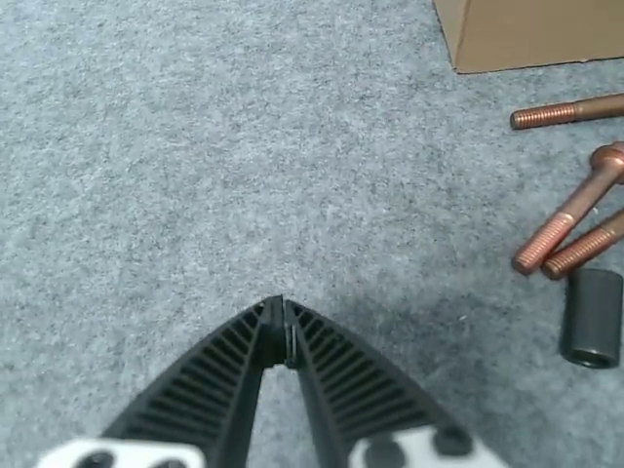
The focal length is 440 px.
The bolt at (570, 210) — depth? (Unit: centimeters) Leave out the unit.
18.5
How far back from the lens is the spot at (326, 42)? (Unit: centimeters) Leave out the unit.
27.0
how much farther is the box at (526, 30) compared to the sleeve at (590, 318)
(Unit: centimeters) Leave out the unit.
6.2
